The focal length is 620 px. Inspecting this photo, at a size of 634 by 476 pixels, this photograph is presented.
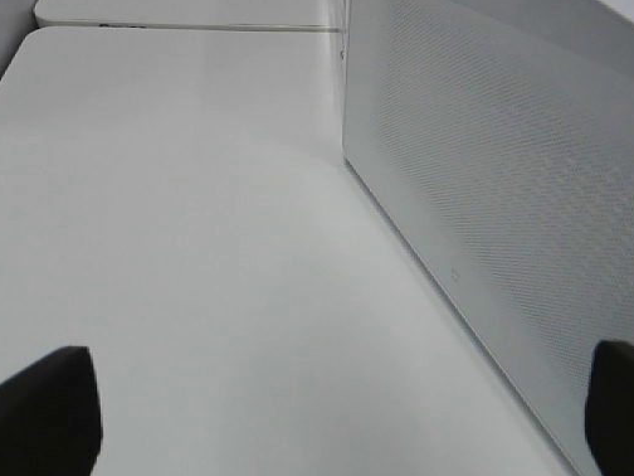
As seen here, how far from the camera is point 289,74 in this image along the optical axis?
632mm

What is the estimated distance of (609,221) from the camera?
0.265 meters

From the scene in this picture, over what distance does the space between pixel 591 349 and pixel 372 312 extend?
16.1 centimetres

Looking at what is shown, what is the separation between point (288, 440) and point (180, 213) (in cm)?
21.2

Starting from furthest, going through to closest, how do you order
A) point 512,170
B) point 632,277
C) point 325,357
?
1. point 325,357
2. point 512,170
3. point 632,277

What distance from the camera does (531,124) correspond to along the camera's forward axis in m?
0.293

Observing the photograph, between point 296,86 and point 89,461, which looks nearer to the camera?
point 89,461

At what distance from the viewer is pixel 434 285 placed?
44.9 centimetres

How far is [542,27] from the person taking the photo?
0.266 m

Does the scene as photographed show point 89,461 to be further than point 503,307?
No

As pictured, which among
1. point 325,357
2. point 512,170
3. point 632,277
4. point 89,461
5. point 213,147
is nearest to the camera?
point 89,461

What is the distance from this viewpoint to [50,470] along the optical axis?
105 mm

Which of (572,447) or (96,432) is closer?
(96,432)

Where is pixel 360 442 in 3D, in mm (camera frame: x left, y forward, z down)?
(-26, 372, 122)

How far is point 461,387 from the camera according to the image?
393 millimetres

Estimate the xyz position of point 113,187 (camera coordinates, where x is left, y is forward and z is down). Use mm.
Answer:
(168, 526, -42)

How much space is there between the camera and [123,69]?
64.1 cm

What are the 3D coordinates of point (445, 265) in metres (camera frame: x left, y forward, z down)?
(-0.090, 0.430, 0.019)

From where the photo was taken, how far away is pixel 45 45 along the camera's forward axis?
0.674 metres

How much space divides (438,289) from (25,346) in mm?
282

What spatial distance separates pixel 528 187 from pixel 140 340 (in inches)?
10.60

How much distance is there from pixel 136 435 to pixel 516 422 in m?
0.228

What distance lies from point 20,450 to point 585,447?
0.321 meters
